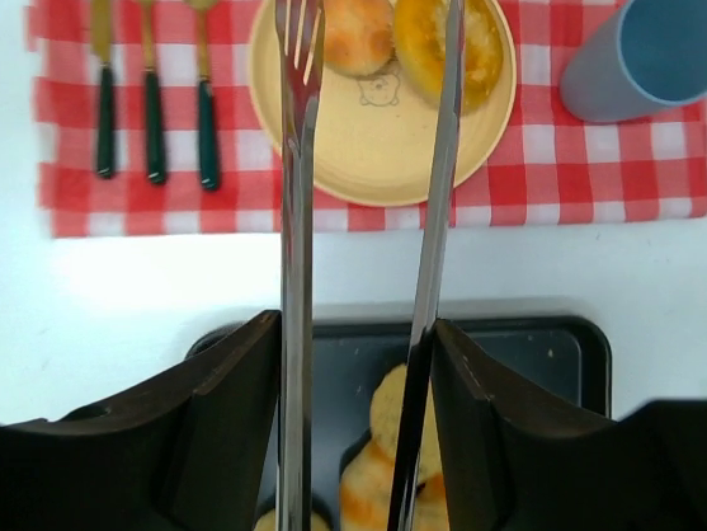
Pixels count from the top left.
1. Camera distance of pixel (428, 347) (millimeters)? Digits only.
139
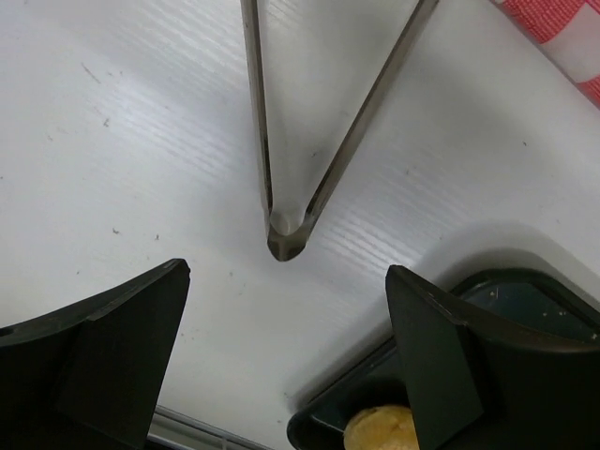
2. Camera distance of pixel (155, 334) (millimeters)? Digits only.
120
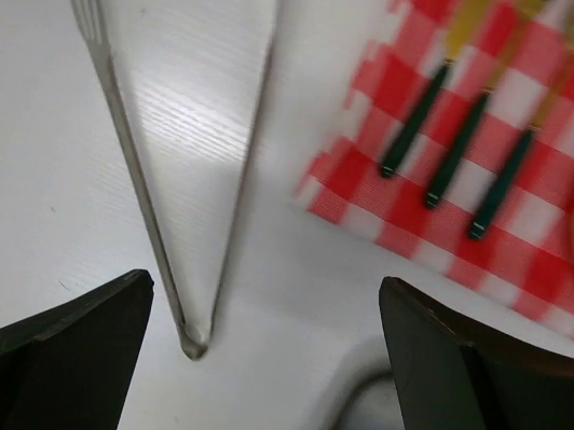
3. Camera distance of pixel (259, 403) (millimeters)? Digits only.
322
